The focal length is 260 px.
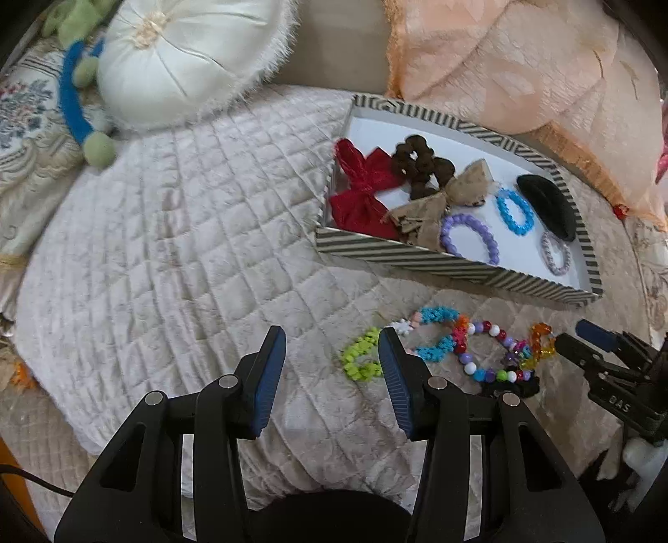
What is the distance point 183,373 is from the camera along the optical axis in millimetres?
158

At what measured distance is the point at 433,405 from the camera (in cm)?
6.8

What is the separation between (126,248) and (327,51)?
440 millimetres

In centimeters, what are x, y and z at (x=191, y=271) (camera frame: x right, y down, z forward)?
(-11.8, -0.2, 19.7)

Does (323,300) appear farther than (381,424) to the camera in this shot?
Yes

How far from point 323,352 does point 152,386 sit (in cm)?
13.9

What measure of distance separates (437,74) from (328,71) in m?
0.197

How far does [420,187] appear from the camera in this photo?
0.749 feet

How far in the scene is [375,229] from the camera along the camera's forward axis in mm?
203

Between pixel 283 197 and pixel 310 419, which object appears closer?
pixel 310 419

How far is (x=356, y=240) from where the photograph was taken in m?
0.181

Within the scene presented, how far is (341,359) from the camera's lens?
17.0 cm

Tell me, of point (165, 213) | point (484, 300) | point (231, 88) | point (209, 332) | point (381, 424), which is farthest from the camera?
point (231, 88)

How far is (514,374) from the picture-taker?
0.474ft

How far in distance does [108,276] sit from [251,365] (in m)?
0.225

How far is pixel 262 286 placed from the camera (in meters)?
0.195

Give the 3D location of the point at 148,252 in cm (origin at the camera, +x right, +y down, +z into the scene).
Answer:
(-17.5, -2.1, 20.2)
